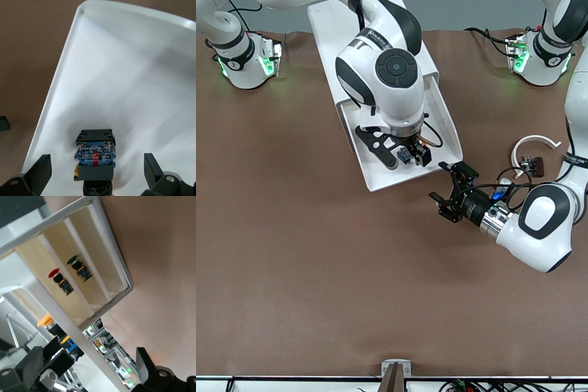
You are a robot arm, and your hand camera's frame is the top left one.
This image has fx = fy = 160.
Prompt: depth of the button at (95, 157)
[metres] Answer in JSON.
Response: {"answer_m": 0.137}

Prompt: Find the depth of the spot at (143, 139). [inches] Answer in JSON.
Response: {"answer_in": 6.4}

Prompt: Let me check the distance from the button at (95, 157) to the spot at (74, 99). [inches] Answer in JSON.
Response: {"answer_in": 2.3}

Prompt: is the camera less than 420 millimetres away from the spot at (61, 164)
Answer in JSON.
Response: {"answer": true}

